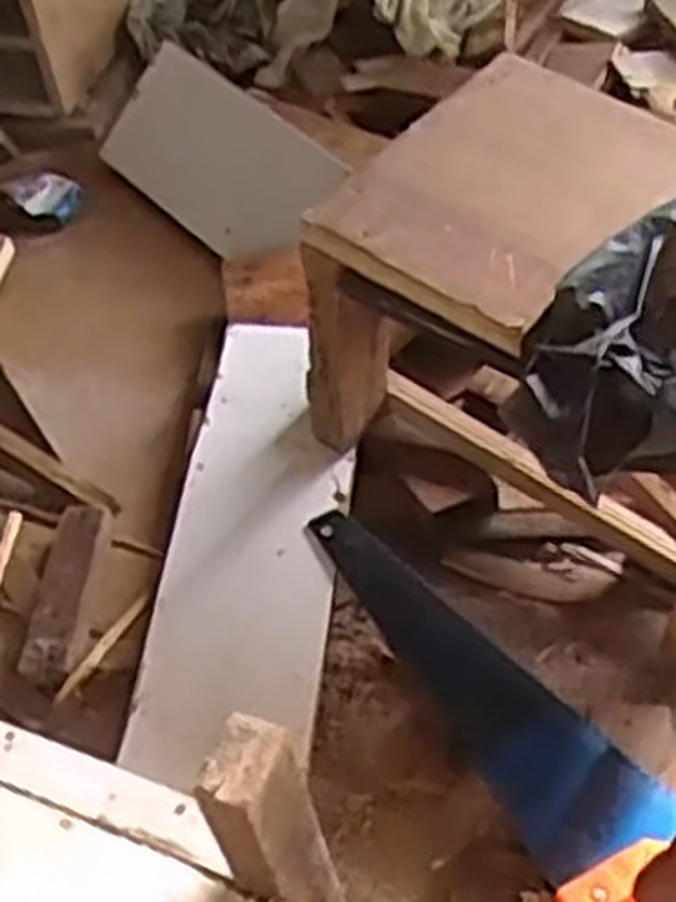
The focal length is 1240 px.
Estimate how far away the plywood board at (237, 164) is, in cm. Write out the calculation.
Edges: (126, 104), (300, 232)
Real size ~ 20.3 cm
Size in pixels = sqrt((300 - 126)**2 + (232 - 104)**2) = 216 px
Depth = focal length * real size / size in pixels = 1240 * 20.3 / 216 = 116.5 cm
